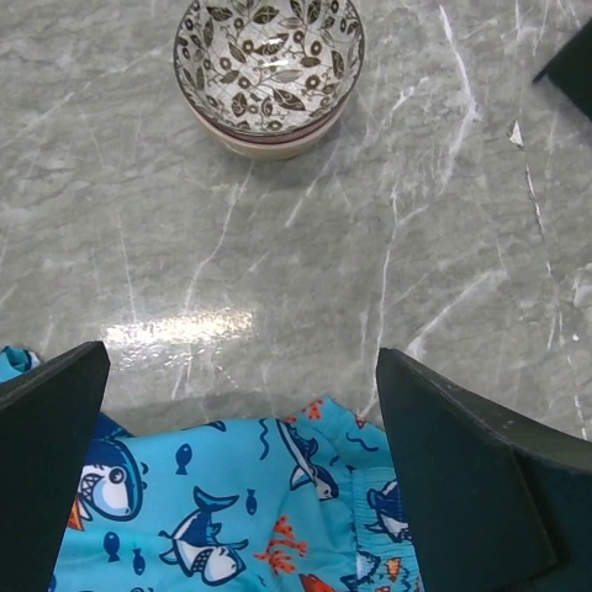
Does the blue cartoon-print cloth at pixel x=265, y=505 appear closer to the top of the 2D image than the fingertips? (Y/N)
N.
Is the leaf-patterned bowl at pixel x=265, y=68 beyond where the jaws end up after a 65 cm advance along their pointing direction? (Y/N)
N.
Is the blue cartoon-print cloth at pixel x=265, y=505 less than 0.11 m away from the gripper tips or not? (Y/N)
N.
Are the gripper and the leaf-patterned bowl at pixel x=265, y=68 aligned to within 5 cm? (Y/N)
Y.
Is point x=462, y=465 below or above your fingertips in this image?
Below.
